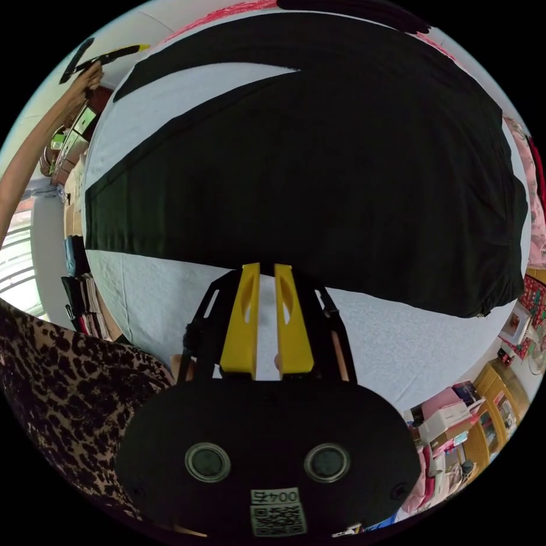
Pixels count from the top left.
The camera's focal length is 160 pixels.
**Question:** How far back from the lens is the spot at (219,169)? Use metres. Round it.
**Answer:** 0.25

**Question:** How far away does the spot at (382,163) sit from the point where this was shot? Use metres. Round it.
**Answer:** 0.19

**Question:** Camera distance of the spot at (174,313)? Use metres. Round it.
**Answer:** 0.37

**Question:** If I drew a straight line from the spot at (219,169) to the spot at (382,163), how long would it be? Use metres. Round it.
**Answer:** 0.27

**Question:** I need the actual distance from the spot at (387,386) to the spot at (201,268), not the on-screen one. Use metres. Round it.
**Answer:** 0.53

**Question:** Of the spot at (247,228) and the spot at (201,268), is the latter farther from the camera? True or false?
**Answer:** true

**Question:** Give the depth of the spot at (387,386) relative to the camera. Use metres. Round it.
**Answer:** 0.30

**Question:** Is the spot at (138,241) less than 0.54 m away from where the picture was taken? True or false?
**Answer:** true

